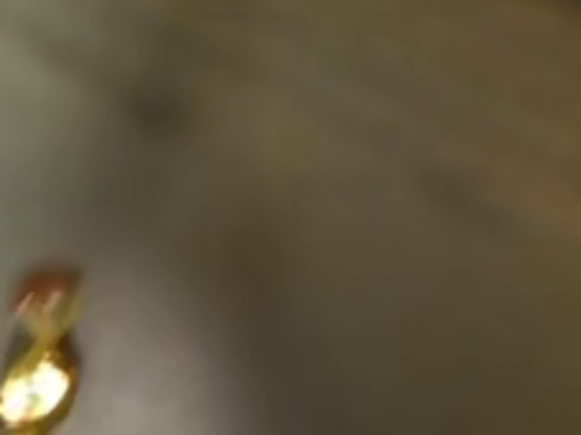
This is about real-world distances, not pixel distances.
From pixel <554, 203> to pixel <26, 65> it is 14.2 cm.
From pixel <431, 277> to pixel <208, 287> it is 5.9 cm.
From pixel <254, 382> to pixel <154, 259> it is 4.3 cm.
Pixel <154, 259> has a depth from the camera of 21.9 cm.
